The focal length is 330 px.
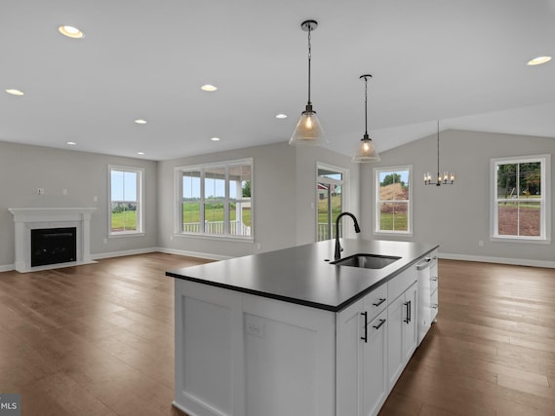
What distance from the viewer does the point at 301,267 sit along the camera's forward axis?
221 cm

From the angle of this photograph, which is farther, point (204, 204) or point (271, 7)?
point (204, 204)

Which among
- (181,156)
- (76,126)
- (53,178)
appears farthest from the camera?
(181,156)

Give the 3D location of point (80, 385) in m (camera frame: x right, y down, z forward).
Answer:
(-1.40, 1.26, 2.25)

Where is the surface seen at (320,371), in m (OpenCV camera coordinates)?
(0.19, 0.72, 1.45)

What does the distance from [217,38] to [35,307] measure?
385 centimetres

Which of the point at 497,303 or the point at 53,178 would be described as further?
the point at 53,178

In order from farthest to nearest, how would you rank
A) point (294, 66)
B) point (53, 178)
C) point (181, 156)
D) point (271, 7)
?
point (181, 156) → point (53, 178) → point (294, 66) → point (271, 7)

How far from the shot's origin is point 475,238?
297 inches

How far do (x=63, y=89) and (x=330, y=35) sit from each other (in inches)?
113

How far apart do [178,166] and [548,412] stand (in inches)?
309

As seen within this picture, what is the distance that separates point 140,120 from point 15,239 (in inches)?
154

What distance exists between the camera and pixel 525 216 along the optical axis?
7.16 metres

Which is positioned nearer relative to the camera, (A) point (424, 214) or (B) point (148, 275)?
(B) point (148, 275)

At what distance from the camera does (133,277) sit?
5.60m

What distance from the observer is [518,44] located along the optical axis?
2.60m

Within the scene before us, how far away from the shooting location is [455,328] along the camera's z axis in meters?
3.45

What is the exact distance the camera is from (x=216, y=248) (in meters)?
7.50

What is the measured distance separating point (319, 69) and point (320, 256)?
171 cm

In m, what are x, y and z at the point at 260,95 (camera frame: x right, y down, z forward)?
(-0.19, -1.29, 3.73)

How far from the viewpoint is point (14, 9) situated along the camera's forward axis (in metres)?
2.01

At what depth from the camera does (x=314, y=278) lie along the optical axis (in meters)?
1.90

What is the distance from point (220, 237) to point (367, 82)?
5013mm
